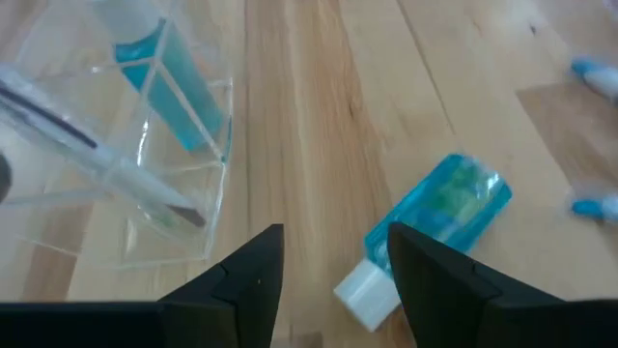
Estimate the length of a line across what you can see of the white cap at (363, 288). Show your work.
Physical size ~ 2.2 cm
Edges: (348, 273), (389, 314)
Size in pixels = sqrt((389 - 348)**2 + (314 - 273)**2) = 58 px
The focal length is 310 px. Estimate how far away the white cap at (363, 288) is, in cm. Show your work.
Depth = focal length * physical size / size in pixels = 310 * 2.2 / 58 = 11.8 cm
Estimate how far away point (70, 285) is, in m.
0.163
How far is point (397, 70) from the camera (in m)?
0.207
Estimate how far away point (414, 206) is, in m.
0.139
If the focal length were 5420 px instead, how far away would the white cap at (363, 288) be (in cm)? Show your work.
Depth = focal length * physical size / size in pixels = 5420 * 2.2 / 58 = 205.6 cm
